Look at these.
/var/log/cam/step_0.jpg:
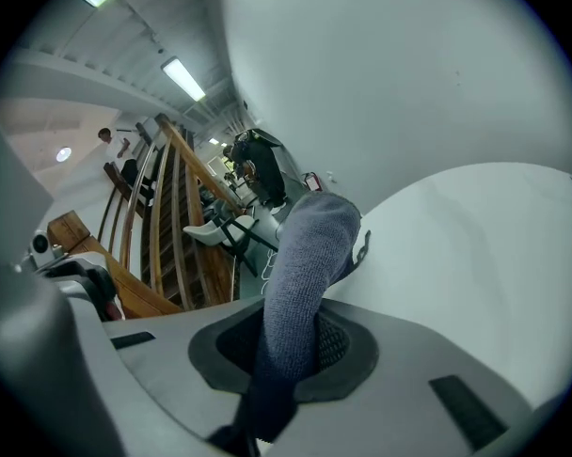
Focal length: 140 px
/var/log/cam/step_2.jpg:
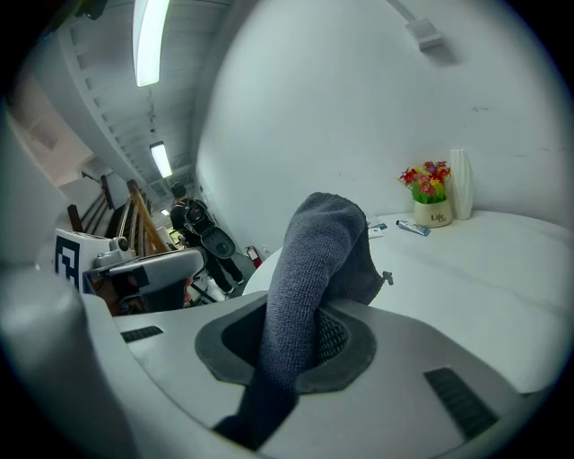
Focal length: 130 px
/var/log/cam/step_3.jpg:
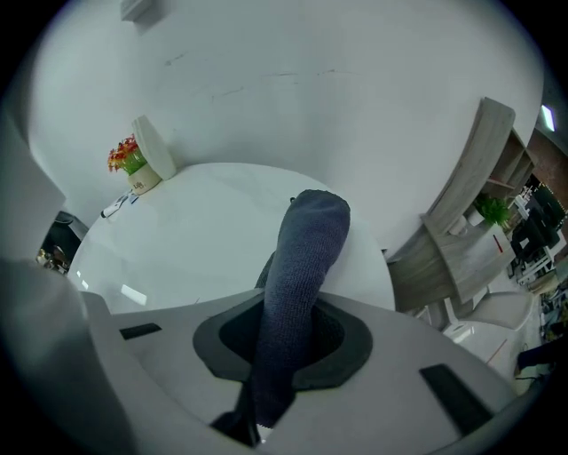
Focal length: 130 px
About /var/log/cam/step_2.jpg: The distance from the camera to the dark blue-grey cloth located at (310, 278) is eight centimetres.
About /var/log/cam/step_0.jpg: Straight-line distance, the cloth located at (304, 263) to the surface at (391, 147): sixty-three centimetres.
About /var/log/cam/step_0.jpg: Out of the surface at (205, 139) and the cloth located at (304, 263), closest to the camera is the cloth located at (304, 263).
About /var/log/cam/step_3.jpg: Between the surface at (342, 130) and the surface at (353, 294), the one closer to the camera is the surface at (353, 294).
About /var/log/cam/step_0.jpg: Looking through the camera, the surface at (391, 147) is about forty-three centimetres away.
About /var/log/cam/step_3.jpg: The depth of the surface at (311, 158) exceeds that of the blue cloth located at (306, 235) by twenty-seven centimetres.
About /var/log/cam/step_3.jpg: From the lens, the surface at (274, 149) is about thirty-five centimetres away.
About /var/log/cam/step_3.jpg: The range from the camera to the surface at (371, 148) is thirty-two centimetres.
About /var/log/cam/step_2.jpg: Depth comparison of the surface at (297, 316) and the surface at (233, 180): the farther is the surface at (233, 180).
